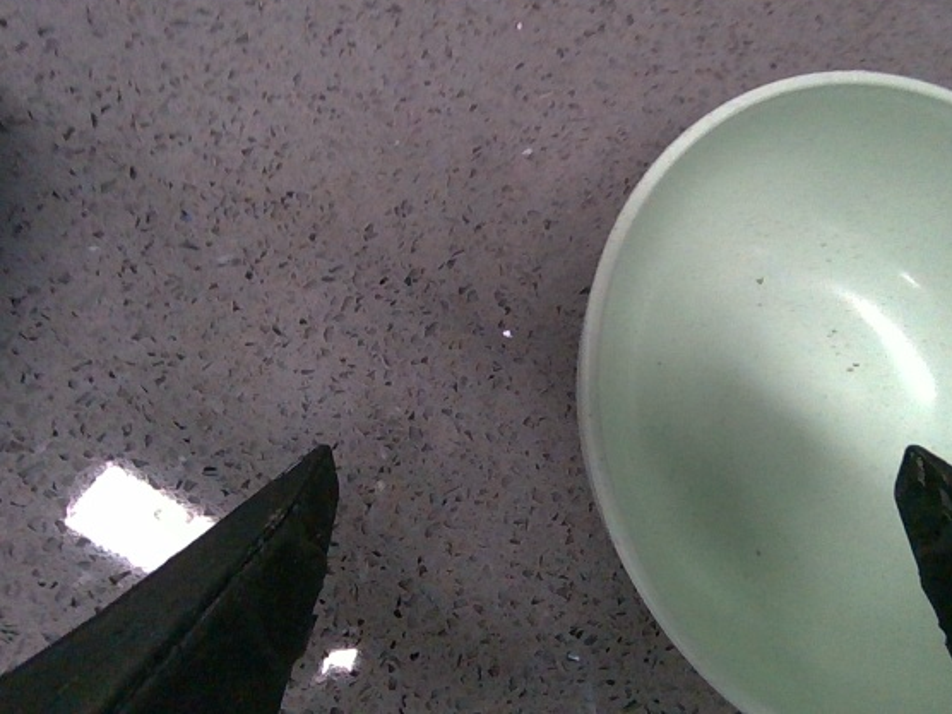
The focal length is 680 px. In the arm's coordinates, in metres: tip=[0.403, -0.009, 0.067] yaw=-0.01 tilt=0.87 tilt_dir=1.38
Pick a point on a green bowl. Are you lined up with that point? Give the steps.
Green bowl: pixel (846, 276)
Where the gripper would land if lowered straight down: (586, 469)
Gap right in the picture ≈ 0.083 m
Gap up in the picture ≈ 0.057 m
Picture right, in the arm's axes = (cos(yaw), sin(yaw)) = (cos(-0.01), sin(-0.01)) = (1.000, -0.010)
Picture up, in the arm's axes = (-sin(yaw), cos(yaw)) = (0.010, 1.000)
Move = gap right × picture right + gap up × picture up = 0.083 × (1.000, -0.010) + 0.057 × (0.010, 1.000) = (0.084, 0.056) m
New position = tip + move = (0.403, -0.009) + (0.084, 0.056) = (0.487, 0.047) m
Distance to move = √(0.084² + 0.056²) = 0.101 m
Lined up (within 0.02 m)? 0.101 ≥ 0.02, so no
